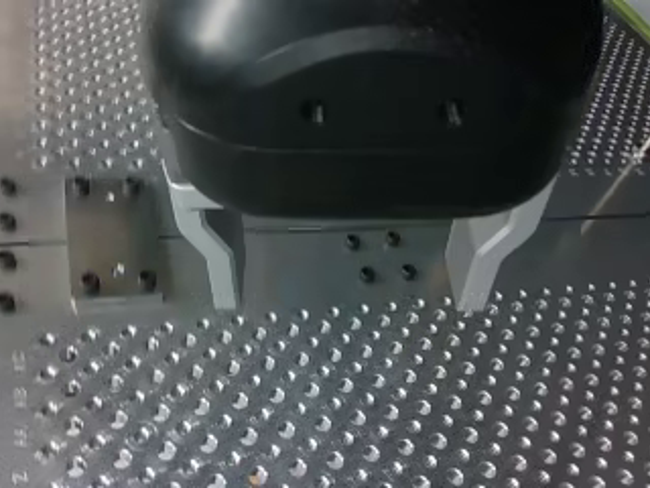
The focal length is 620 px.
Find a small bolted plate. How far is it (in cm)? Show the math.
Position in the image: (110, 245)
Opposite edges: (67, 239), (156, 234)
Apparent span = √((156 - 67)² + (239 - 234)²) = 89 px
Real span ≈ 5.1 cm
Depth = focal length × real span / apparent span = 620 × 5.1 / 89 = 35.5 cm
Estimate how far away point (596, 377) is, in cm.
38.6
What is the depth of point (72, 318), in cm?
33.0
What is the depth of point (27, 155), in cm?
40.6
